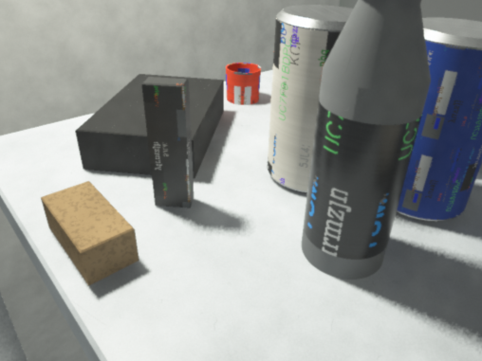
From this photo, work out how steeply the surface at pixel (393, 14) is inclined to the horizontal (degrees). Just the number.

69

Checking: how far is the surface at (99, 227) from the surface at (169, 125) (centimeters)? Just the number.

7.0

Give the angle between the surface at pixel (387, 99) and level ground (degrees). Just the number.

90

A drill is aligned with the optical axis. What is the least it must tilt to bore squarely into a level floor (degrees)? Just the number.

57

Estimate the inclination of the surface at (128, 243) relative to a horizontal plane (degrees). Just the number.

90

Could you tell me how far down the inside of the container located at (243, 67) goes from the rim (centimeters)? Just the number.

3.3

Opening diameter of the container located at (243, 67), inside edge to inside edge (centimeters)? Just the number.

3.5

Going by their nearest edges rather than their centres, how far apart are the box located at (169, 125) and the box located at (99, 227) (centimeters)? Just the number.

3.2

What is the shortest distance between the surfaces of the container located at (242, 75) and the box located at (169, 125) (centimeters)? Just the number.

17.4

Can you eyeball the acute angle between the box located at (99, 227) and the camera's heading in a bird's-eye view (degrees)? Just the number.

41

